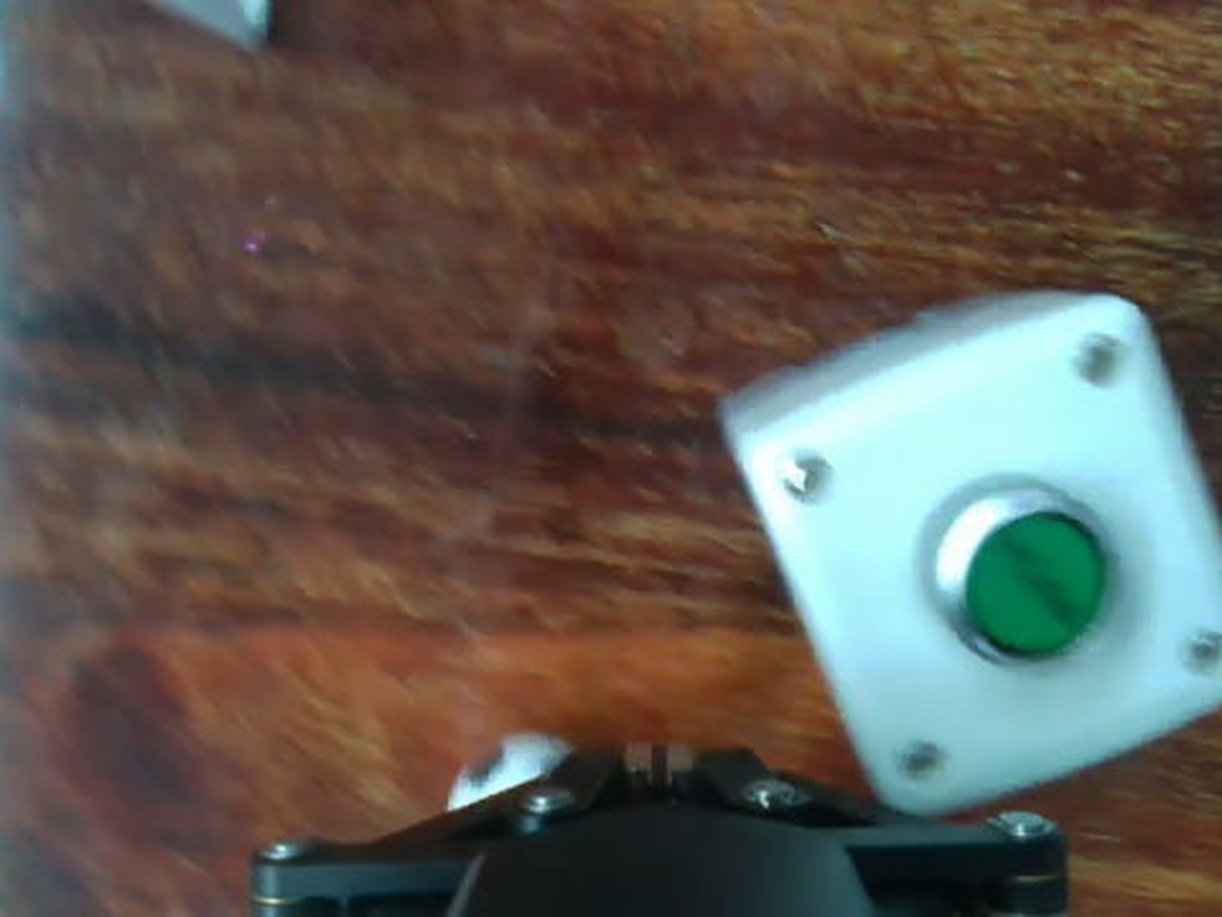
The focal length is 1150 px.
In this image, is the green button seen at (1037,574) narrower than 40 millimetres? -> Yes
